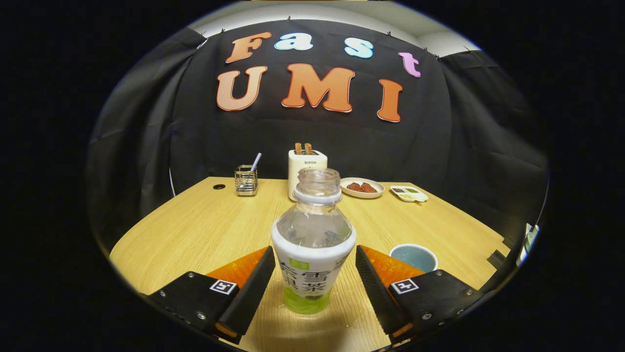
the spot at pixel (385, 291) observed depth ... 2.7 inches
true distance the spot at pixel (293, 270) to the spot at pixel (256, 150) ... 28.4 inches
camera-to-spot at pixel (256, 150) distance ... 28.6 inches
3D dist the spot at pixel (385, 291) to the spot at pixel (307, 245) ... 2.5 inches
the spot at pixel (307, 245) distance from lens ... 4.0 inches
